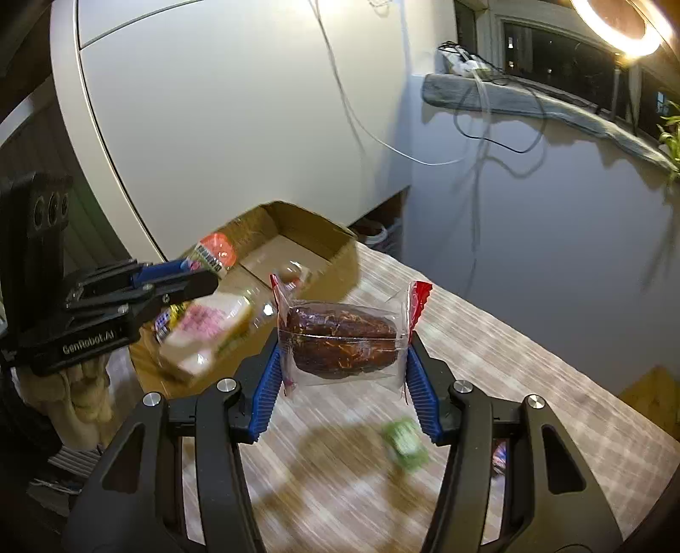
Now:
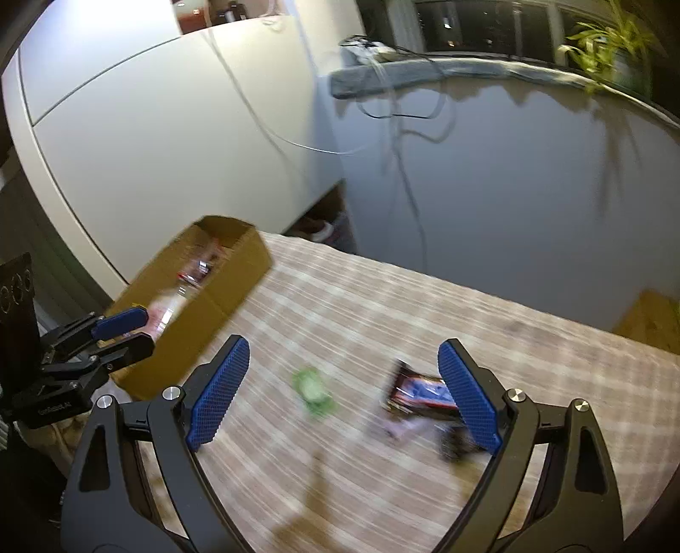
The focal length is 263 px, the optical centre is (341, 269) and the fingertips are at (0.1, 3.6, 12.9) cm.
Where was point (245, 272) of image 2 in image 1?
[332, 288]
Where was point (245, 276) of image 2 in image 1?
[332, 293]
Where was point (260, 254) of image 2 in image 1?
[352, 269]
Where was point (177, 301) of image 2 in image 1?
[241, 304]
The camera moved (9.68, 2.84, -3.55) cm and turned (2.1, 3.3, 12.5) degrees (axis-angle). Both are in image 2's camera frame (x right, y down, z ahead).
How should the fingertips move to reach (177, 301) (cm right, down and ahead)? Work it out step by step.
Match in image 1: (241, 304)
Lens distortion: too large to triangulate
Depth by eye ≈ 27.6 cm
Right of the camera ≈ -20.2 cm
Down from the camera ≈ 4.0 cm
Offset = (right, down, depth) - fingertips = (-20.2, 4.0, 27.6) - (0.1, 3.6, 12.9) = (-20.3, 0.4, 14.7) cm
Between the fingers? no
